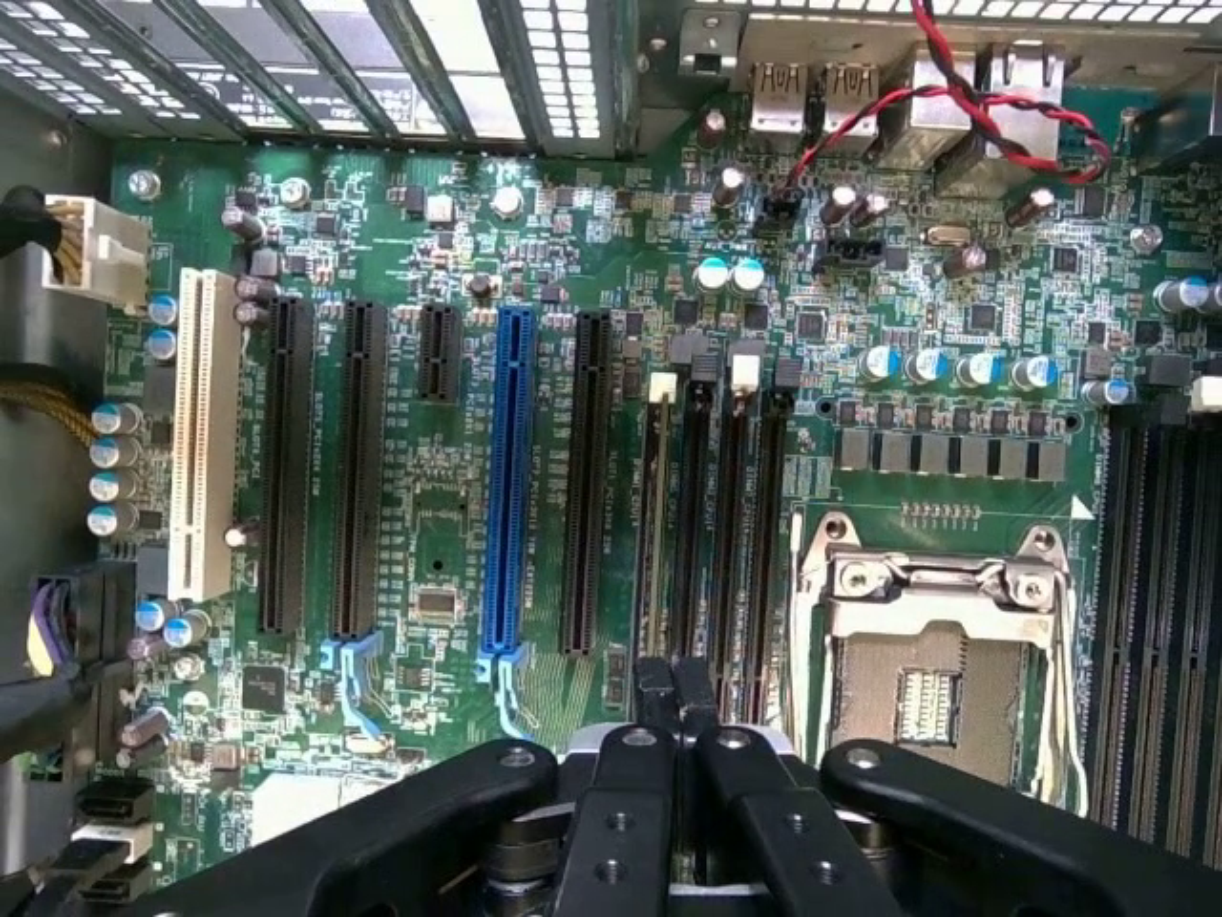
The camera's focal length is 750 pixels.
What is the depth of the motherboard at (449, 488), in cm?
20.0
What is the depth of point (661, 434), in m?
0.198
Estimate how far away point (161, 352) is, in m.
0.196
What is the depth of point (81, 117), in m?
0.193
